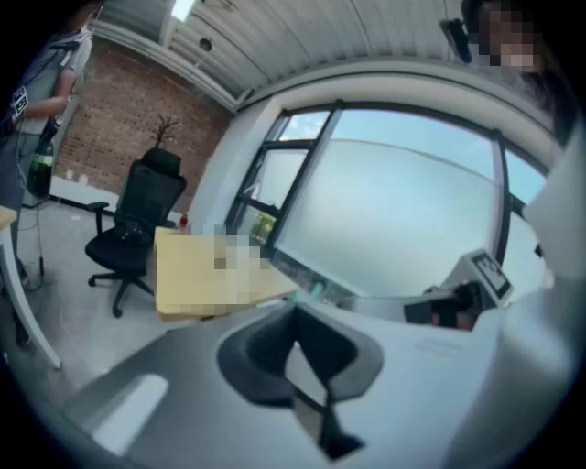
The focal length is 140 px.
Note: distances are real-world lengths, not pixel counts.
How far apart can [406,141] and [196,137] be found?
306.7cm

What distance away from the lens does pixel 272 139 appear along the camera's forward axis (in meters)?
1.827

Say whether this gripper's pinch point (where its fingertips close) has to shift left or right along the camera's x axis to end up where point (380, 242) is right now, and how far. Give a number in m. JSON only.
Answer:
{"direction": "right", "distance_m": 0.624}

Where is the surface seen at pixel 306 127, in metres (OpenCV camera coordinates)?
(0.157, -1.445, 1.591)

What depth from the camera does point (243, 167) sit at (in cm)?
172.5

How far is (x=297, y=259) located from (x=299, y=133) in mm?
1659

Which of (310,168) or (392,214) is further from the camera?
(310,168)

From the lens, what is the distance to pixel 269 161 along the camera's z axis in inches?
71.72

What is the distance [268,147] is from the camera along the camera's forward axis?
1706mm

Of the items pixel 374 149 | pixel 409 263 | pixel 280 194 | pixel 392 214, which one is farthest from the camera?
pixel 280 194

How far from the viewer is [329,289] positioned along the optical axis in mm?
1069

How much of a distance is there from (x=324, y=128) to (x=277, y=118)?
3.368 ft

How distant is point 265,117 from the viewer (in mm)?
1624

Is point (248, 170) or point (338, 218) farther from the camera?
point (248, 170)

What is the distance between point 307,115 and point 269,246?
192.6 cm

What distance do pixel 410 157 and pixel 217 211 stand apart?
219.6 cm

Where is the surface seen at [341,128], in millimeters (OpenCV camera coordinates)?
(522, -1167, 1257)

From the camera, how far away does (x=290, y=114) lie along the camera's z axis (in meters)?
1.747

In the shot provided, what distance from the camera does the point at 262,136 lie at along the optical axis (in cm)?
172.1

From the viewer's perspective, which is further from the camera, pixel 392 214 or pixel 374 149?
pixel 374 149

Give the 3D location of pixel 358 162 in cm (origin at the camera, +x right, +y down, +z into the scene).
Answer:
(58.0, -65.2, 110.4)

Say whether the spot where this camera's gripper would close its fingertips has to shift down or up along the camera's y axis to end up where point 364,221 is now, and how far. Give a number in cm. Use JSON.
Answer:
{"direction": "up", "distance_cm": 15.4}

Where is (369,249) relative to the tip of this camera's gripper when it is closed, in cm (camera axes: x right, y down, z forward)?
(55.1, 6.3, 84.2)

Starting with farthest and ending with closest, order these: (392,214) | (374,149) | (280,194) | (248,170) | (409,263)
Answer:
(248,170) > (280,194) > (374,149) > (392,214) > (409,263)

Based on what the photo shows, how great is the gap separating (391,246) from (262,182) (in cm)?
168.4

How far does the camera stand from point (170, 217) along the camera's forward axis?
80.94 inches

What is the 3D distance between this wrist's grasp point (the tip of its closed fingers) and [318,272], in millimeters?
1081
